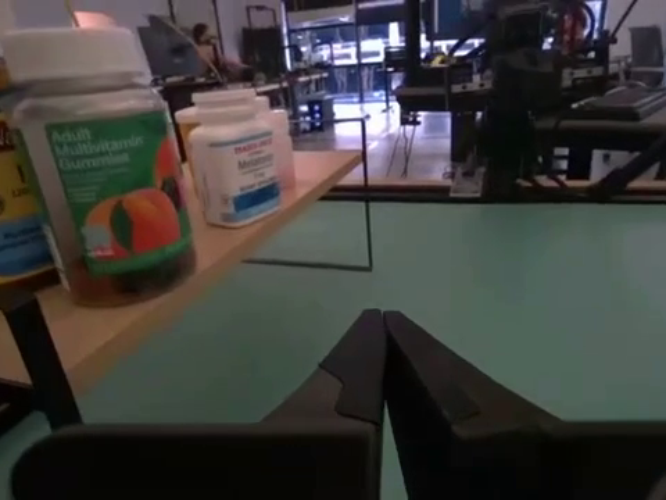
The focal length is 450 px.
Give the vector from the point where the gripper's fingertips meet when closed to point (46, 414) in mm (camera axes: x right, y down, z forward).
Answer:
(-113, 37, 48)

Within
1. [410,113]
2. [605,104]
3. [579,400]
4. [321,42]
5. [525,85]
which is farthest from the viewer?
[321,42]

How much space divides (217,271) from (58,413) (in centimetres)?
10.7

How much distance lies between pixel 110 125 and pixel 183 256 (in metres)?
0.066

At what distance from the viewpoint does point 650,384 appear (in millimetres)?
330

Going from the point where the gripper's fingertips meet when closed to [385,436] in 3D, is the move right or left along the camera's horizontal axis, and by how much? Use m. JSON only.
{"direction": "right", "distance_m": 0.024}

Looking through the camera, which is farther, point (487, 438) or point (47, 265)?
point (47, 265)

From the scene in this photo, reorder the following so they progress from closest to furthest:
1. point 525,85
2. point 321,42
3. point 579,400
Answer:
point 579,400, point 525,85, point 321,42

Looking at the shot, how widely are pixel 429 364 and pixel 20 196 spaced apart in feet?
0.690

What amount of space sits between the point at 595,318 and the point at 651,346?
51 millimetres

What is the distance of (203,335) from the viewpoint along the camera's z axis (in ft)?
1.491

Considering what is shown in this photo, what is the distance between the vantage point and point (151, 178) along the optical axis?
7.56 inches

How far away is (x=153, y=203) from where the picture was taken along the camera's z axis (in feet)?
0.637

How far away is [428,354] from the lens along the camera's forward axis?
0.079m

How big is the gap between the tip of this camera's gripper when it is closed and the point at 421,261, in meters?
0.462

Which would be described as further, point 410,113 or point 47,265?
point 410,113

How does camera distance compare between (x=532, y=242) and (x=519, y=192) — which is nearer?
(x=532, y=242)

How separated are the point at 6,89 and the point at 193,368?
0.273 m

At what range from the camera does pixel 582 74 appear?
0.513 m

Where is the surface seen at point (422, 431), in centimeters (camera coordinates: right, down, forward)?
(1.4, 2.9, 7.1)

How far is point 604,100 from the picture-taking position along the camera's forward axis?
107.2 centimetres

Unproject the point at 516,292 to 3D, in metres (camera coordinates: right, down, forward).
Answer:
(0.195, 0.045, 0.471)

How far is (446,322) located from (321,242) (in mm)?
263

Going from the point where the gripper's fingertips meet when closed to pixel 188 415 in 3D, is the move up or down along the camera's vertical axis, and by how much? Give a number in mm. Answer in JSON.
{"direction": "down", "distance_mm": 110}

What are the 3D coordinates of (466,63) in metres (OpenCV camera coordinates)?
(0.162, -0.225, 0.538)

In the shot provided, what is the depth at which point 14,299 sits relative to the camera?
0.475 feet

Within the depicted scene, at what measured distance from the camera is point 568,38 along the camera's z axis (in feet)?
1.729
